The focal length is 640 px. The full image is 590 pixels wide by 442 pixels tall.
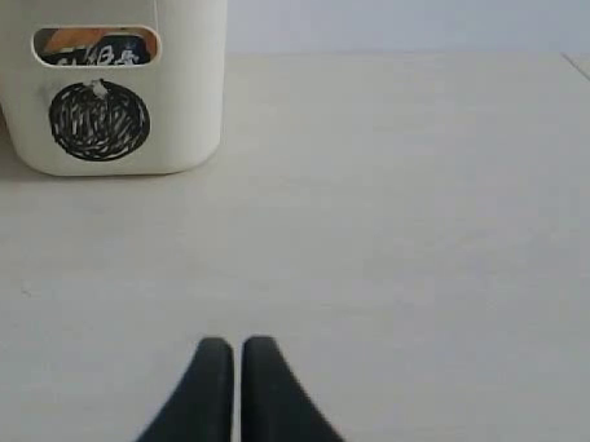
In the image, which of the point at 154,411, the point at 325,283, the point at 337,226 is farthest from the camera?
the point at 337,226

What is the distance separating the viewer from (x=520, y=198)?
18.61 inches

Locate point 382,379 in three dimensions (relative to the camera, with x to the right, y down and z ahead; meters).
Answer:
(0.044, 0.081, 0.333)

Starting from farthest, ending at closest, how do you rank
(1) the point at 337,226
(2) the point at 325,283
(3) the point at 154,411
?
(1) the point at 337,226
(2) the point at 325,283
(3) the point at 154,411

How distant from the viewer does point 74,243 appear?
40.5 centimetres

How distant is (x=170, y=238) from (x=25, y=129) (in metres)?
0.132

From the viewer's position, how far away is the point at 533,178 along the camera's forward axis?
494 mm

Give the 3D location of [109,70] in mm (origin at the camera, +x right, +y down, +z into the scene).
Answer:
(-120, -98, 405)

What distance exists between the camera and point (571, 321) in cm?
37.6

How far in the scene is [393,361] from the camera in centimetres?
34.3

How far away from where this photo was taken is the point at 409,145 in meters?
0.527

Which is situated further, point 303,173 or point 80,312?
point 303,173

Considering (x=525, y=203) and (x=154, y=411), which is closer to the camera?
(x=154, y=411)

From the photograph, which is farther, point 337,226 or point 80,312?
point 337,226

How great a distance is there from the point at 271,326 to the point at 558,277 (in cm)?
18.2

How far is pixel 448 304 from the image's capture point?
0.381 m

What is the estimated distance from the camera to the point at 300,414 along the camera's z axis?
88 mm

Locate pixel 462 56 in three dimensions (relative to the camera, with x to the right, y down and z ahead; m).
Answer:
(0.174, -0.172, 0.681)

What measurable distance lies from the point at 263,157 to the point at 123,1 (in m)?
0.170

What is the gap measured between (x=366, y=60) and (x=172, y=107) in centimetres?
29.0

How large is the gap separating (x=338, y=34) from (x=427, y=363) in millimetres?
415

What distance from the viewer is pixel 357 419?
1.027 feet

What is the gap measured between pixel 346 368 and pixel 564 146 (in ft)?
1.009
